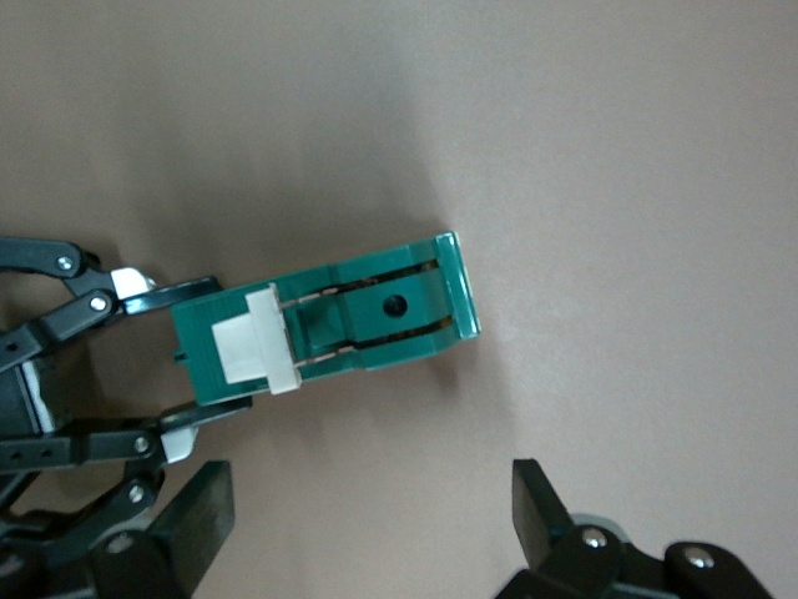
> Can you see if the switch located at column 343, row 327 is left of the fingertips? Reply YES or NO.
YES.
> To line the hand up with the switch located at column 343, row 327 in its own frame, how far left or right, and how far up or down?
Left: 1.2 cm, up: 4.7 cm.
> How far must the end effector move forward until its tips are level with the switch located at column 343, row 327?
2.9 cm.
